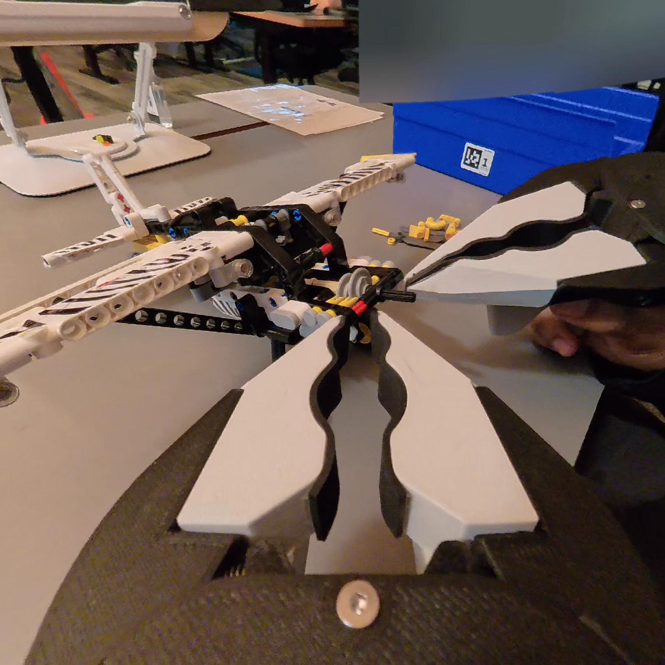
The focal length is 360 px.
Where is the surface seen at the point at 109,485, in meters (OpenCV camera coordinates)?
(-0.108, 0.076, 0.184)

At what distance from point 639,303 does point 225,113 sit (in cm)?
69.9

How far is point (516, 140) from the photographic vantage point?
0.416 m

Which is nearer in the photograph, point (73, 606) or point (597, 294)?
point (73, 606)

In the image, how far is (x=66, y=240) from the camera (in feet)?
1.152

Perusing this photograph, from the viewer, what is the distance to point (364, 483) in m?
0.183

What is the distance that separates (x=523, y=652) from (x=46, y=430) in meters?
0.243

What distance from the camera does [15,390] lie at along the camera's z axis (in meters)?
0.116

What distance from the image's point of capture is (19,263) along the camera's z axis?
0.323m

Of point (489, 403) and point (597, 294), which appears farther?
point (597, 294)

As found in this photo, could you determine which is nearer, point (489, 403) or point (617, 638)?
point (617, 638)

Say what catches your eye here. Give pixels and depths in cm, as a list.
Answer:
- grey disc (355,282): 16.4 cm
- white stand (86,158): 21.1 cm
- blue bin (517,130): 40.9 cm
- grey table (96,462): 19.3 cm
- paper sheet (292,107): 71.6 cm
- black axle (398,295): 16.6 cm

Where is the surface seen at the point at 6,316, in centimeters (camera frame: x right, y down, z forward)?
(-10.2, -0.4, 12.7)

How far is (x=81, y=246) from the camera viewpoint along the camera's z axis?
0.738 feet

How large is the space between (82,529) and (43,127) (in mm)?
612

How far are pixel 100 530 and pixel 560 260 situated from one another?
180 mm

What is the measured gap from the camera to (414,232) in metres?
0.367

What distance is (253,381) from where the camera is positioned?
3.96 inches
